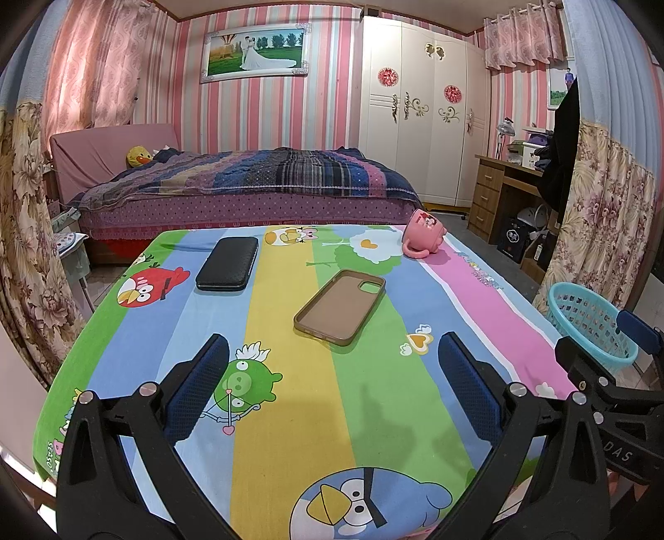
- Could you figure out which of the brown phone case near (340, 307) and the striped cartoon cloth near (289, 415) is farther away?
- the brown phone case
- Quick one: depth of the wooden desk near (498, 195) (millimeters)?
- 1771 millimeters
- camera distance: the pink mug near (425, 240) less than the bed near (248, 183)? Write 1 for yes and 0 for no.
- 1
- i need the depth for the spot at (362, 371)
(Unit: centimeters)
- 24.2 centimeters
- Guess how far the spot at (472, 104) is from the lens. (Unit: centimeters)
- 215.2 centimeters
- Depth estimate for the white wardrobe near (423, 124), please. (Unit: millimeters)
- 2260 millimeters
